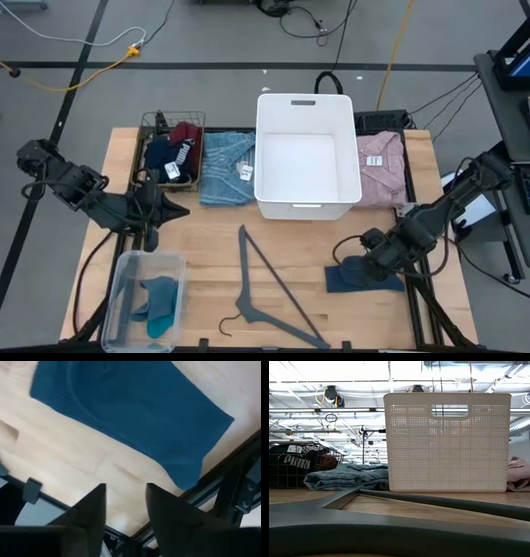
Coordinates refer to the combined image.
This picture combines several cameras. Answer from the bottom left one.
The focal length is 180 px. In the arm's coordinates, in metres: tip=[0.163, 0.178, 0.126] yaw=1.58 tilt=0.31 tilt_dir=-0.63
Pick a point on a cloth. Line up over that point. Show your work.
Cloth: pixel (135, 410)
Going straight down, the gripper lands at: (137, 418)
Error right in the image ≈ -0.004 m
Error up in the image ≈ 0.009 m
Image right, in the arm's axes = (cos(yaw), sin(yaw)) = (cos(1.58), sin(1.58)) = (-0.009, 1.000)
Image up, in the arm's axes = (-sin(yaw), cos(yaw)) = (-1.000, -0.009)
Move = error right × image right + error up × image up = -0.004 × (-0.009, 1.000) + 0.009 × (-1.000, -0.009) = (-0.009, -0.004) m
New position = tip + move = (0.163, 0.178) + (-0.009, -0.004) = (0.154, 0.174) m
Length of the move = √((-0.009)² + (-0.004)²) = 0.010 m
Lined up before moving (within 0.02 m)? 0.010 < 0.02, so yes
